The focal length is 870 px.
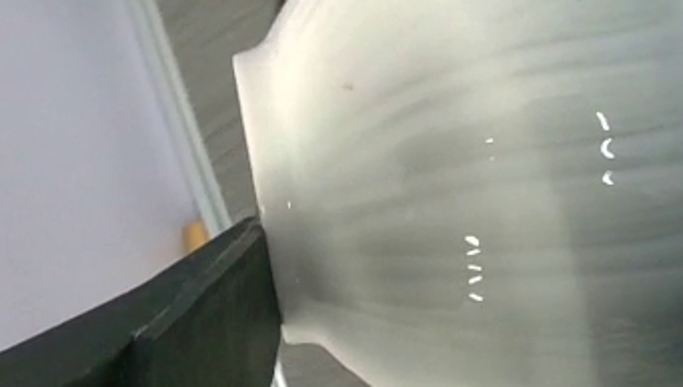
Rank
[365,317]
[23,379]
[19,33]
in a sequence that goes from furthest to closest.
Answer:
[19,33] > [365,317] > [23,379]

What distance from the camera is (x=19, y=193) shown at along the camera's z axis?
1.642ft

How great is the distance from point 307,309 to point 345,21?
1.76 inches

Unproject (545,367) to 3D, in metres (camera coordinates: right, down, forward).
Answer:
(0.029, 0.024, 0.120)

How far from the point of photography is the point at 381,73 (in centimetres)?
12.1

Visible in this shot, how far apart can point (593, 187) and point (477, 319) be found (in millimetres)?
25

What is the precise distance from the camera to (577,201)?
113 mm

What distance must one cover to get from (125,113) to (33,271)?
0.115 m

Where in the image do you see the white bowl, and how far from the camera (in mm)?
(493, 131), 114 mm

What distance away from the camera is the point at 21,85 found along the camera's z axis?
0.518 meters

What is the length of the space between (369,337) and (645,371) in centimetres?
4.1

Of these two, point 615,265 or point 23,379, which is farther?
point 615,265

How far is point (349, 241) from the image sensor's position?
0.421 feet

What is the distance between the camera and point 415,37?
0.119m

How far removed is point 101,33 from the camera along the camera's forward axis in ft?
1.849

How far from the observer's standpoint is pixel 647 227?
0.367 ft

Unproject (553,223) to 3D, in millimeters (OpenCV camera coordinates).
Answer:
(29, 4, 114)

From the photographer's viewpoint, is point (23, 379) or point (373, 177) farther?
point (373, 177)
